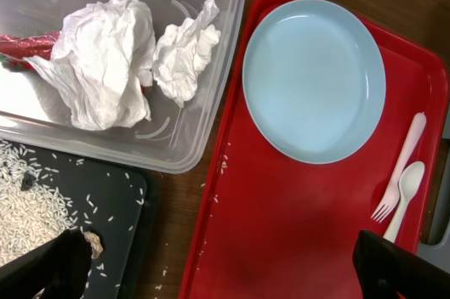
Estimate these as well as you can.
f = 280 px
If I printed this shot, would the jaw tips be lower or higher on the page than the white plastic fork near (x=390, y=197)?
Lower.

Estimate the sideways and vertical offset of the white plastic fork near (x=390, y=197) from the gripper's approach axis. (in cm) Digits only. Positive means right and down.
+21.6, +14.0

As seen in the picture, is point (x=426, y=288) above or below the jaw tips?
Below.

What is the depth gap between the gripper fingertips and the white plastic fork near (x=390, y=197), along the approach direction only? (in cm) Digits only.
21.7

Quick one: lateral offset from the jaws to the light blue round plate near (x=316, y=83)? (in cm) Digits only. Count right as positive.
+11.1

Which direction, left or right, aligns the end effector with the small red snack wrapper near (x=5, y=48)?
left

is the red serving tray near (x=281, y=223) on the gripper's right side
Yes.

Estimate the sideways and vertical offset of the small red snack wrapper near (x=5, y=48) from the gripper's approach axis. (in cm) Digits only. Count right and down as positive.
-17.8, -4.6

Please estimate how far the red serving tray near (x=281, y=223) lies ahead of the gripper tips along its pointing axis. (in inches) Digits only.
7.0

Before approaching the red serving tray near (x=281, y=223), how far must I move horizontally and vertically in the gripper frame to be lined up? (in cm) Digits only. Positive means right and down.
+6.9, +14.9

